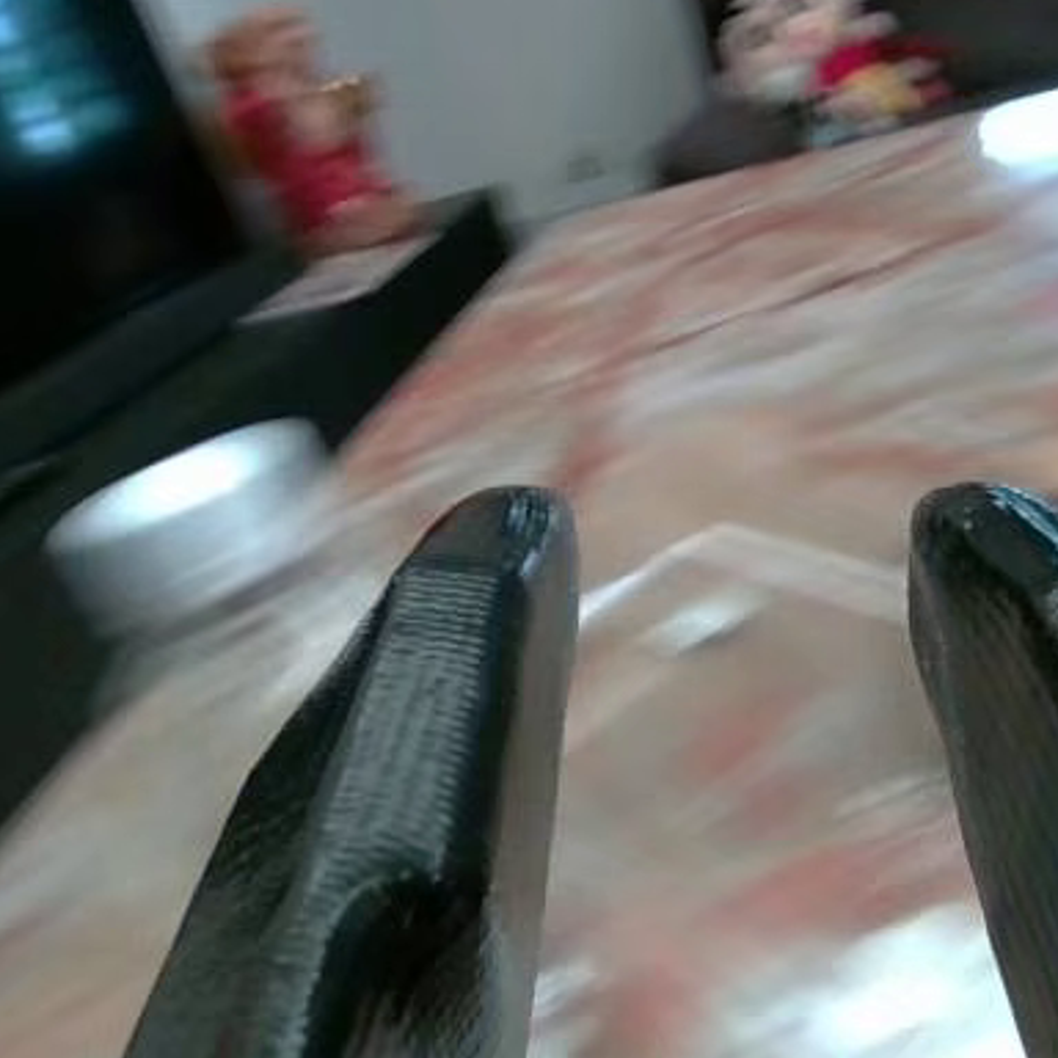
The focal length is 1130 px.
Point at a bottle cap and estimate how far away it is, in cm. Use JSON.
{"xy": [188, 511], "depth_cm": 16.8}
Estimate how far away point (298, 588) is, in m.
0.177
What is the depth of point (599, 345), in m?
0.632
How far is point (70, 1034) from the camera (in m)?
0.279
